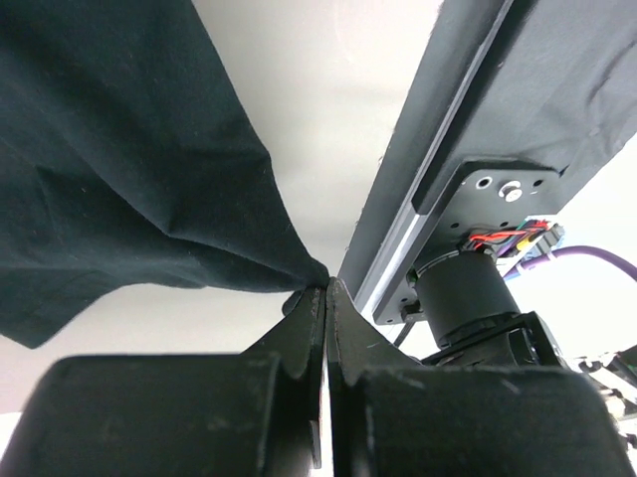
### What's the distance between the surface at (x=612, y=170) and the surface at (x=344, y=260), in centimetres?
20.2

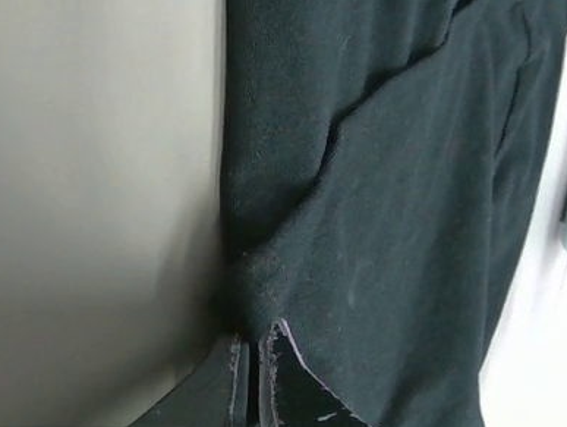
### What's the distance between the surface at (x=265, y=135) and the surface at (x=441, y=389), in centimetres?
19.0

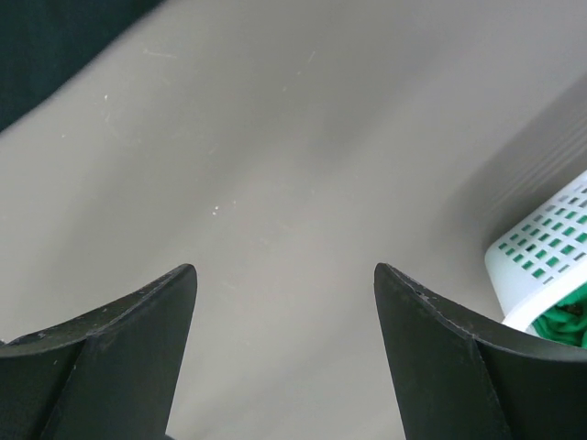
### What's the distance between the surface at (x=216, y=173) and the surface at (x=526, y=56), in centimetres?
22.9

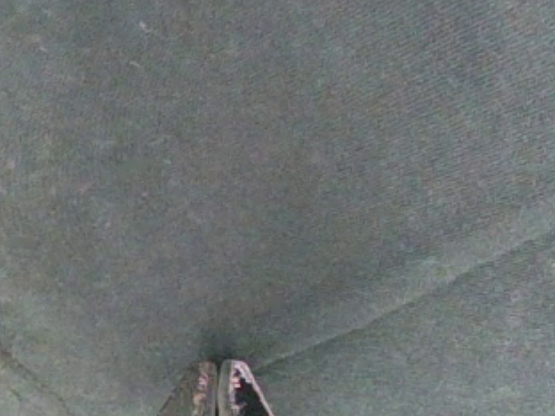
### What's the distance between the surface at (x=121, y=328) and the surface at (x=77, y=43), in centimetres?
6.1

